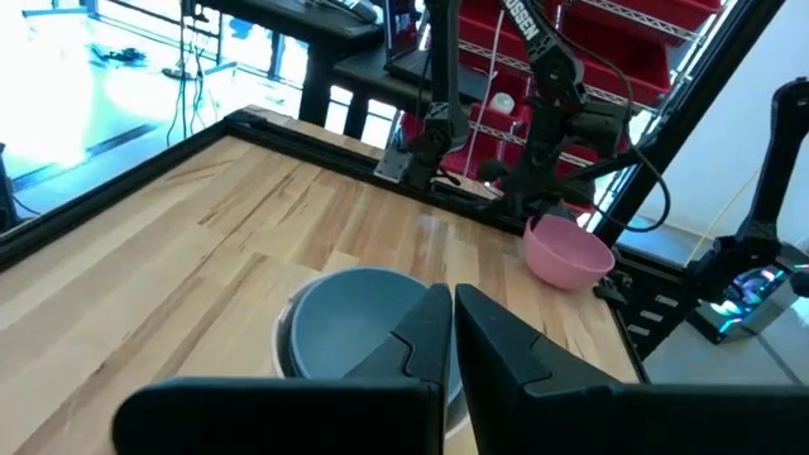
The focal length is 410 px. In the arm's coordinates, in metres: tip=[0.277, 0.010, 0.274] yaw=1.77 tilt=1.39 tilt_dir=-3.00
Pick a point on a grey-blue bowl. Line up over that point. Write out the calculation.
Grey-blue bowl: pixel (355, 321)
Going straight down, the gripper lands: below the picture
Gap right in the picture: about -0.001 m
Gap up in the picture: about 0.196 m
Picture right, in the arm's axes = (cos(yaw), sin(yaw)) = (cos(1.77), sin(1.77)) = (-0.198, 0.980)
Picture up, in the arm's axes = (-sin(yaw), cos(yaw)) = (-0.980, -0.198)
Move = gap right * picture right + gap up * picture up = -0.001 * (-0.198, 0.980) + 0.196 * (-0.980, -0.198) = (-0.192, -0.040) m
New position = tip + move = (0.277, 0.010) + (-0.192, -0.040) = (0.085, -0.030) m
Length of the move = sqrt((-0.192)^2 + (-0.040)^2) = 0.196 m
Lined up before moving (within 0.02 m)? 0.196 >= 0.02, so no
